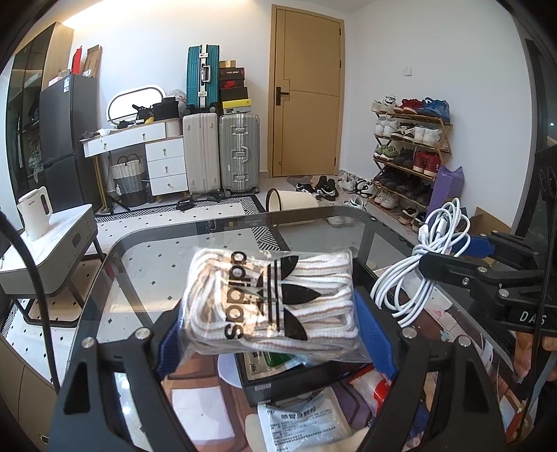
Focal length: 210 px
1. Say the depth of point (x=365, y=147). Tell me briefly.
About 2.09m from the camera.
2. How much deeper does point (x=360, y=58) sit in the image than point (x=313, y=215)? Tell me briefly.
About 1.08m.
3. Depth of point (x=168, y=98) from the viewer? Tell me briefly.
It's 1.38m away.
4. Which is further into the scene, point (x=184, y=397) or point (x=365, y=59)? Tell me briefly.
Point (x=365, y=59) lies farther out.
